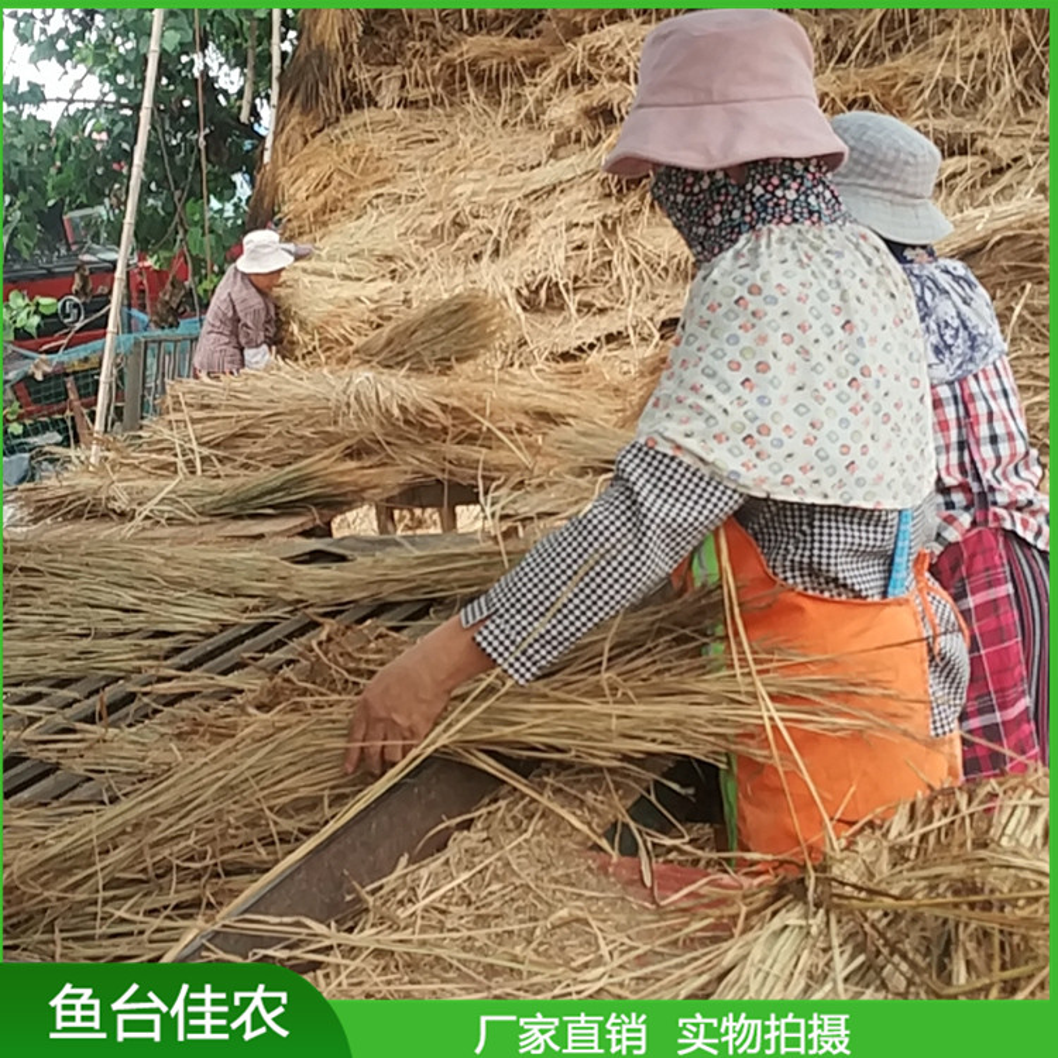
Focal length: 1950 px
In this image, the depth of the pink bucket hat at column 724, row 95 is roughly 2.3 m.
